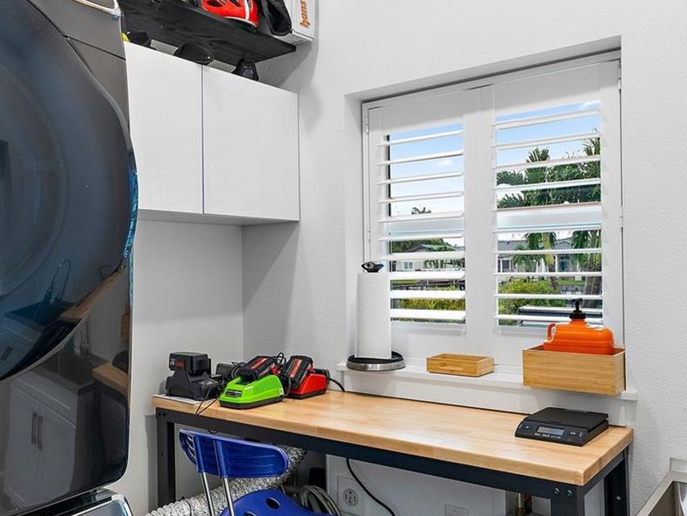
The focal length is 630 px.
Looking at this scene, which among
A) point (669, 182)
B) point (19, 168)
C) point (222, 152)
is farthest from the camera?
point (222, 152)

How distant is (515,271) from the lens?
2.18 m

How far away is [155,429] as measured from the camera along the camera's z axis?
88.5 inches

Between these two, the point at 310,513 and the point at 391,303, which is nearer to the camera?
the point at 310,513

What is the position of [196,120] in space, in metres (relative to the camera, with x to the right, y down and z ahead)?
(-0.50, -0.46, 2.09)

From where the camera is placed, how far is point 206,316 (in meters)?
2.54

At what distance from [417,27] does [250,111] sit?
676 millimetres

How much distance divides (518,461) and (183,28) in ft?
5.75

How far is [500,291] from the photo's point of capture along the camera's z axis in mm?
2215

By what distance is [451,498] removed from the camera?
219 centimetres

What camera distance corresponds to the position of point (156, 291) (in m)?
2.31

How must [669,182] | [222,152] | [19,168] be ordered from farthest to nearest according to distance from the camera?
[222,152], [669,182], [19,168]

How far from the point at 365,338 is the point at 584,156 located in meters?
0.96

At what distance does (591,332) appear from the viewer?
187 centimetres

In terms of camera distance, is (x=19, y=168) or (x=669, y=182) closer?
(x=19, y=168)

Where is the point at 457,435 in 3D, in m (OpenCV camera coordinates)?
(0.31, 0.49, 1.74)

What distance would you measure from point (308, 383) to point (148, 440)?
62 cm

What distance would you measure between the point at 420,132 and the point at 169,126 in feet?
3.14

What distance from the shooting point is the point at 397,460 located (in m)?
1.67

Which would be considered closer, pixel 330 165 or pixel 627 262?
pixel 627 262

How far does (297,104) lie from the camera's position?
2.56m

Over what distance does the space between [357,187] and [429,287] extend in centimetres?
48

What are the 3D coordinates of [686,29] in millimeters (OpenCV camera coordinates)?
(944, -633, 1795)
